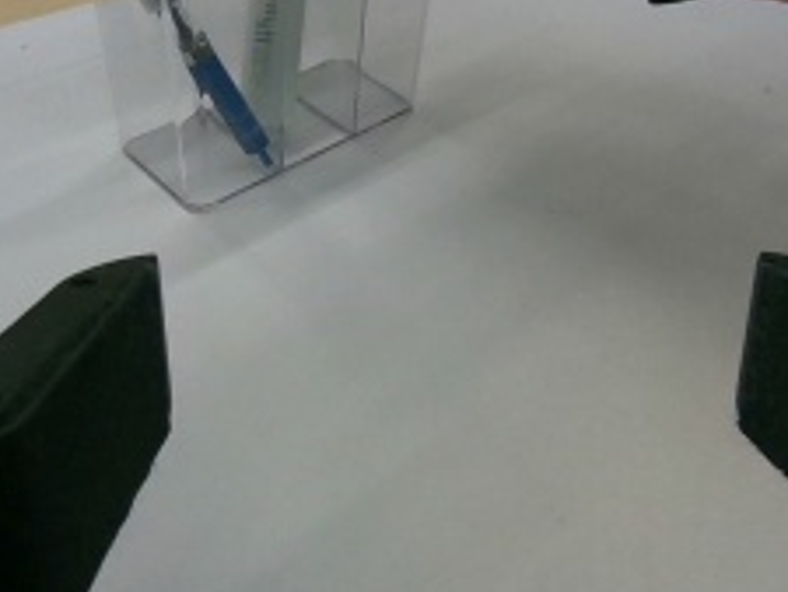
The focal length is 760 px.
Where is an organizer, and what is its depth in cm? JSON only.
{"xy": [320, 75], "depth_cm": 30.2}
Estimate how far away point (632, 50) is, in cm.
43.4
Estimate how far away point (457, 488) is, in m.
0.221
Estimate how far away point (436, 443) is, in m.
0.231
